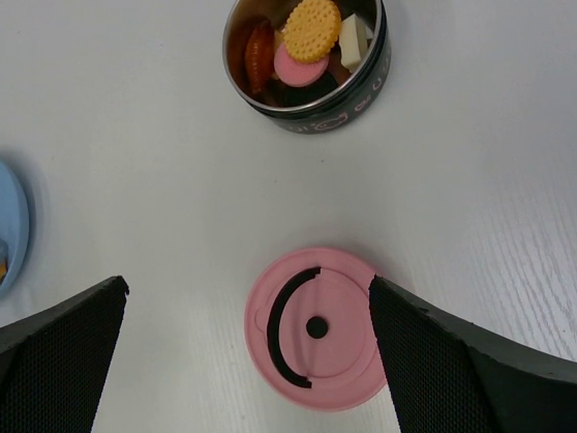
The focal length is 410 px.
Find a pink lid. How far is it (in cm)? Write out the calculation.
Location: (310, 339)
Edge pixels: (304, 250), (321, 410)
Size in the image = sqrt((321 - 304)**2 + (410 - 250)**2) = 161 px
Actual size ~ 12.0 cm
Distance = focal length * actual size / size in the image = 410 * 12.0 / 161 = 30.6 cm
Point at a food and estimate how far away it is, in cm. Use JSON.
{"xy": [312, 26], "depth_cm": 30.3}
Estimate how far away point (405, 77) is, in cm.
31.2
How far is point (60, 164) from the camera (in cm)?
46.8
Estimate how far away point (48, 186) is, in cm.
47.3
